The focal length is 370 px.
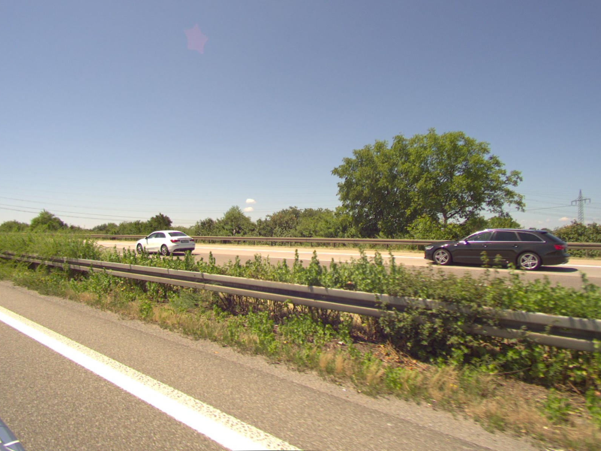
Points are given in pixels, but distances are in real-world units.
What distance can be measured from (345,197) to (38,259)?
20.5 metres

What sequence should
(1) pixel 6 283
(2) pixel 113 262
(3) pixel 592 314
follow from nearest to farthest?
(3) pixel 592 314, (2) pixel 113 262, (1) pixel 6 283

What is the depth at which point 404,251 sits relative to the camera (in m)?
23.6

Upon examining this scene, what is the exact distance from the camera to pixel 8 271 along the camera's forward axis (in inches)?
463

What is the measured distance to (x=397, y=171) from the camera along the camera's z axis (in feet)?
90.4

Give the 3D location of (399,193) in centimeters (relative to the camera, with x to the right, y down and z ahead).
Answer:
(709, -220, 2737)

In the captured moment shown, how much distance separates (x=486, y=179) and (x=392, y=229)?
265 inches

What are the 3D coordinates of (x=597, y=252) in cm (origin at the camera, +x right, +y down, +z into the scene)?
(933, 84, 1241)

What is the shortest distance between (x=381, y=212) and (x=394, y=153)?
4.21 meters

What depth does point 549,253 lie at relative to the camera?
13200 mm

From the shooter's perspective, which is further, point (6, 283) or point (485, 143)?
point (485, 143)

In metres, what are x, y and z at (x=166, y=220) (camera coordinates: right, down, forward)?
(-16.90, -0.68, 46.49)

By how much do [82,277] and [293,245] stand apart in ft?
73.5

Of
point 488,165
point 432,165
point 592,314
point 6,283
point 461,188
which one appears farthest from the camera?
point 432,165

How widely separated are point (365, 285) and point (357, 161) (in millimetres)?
19592

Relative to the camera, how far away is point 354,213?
29497 mm

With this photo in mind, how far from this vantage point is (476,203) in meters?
24.6

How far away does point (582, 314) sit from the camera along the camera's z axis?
346cm

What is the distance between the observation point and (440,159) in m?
25.6

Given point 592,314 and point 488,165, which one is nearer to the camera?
point 592,314

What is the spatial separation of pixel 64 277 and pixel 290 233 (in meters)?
23.3

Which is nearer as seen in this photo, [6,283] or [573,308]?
[573,308]

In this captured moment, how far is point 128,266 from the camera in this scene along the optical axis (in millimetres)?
8138
